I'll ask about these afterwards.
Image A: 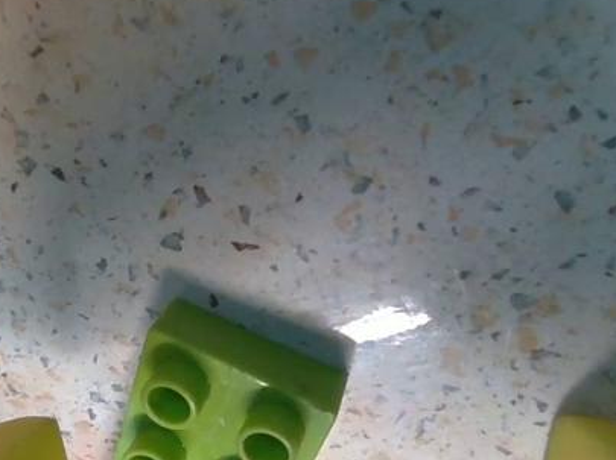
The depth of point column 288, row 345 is 9.7 cm.
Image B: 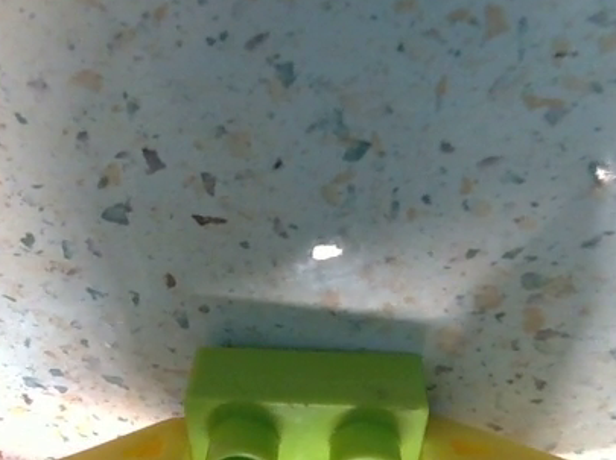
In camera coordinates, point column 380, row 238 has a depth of 7.3 cm.
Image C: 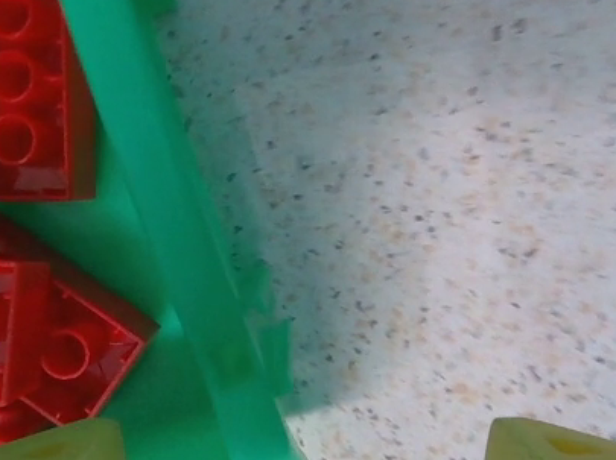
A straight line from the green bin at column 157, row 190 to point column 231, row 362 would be 3.1 cm long.
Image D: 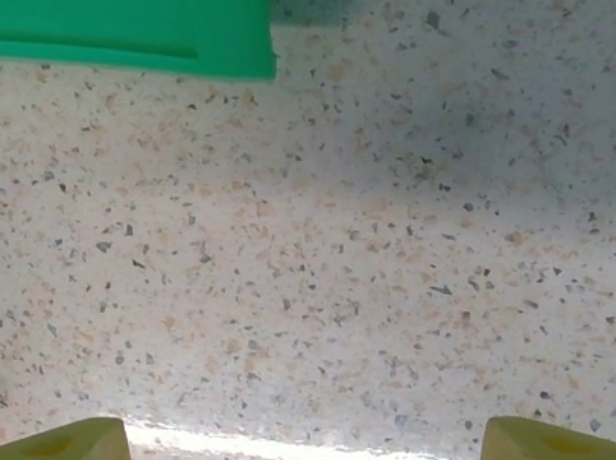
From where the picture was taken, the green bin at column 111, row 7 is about 12.1 cm away.
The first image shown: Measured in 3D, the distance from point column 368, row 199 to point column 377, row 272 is 1.2 cm.
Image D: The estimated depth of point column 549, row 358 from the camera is 15.4 cm.
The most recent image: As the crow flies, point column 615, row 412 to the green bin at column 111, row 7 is 15.4 cm.
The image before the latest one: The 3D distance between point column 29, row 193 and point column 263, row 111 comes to 6.8 cm.
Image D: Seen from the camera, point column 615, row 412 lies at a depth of 15.3 cm.
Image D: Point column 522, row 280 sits 15.2 cm from the camera.
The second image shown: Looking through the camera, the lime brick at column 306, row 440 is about 7.9 cm away.
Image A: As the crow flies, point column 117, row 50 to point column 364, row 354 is 5.8 cm.
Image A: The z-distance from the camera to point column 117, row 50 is 8.3 cm.
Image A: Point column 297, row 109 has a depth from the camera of 8.0 cm.
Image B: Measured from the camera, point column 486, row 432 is 9.1 cm away.
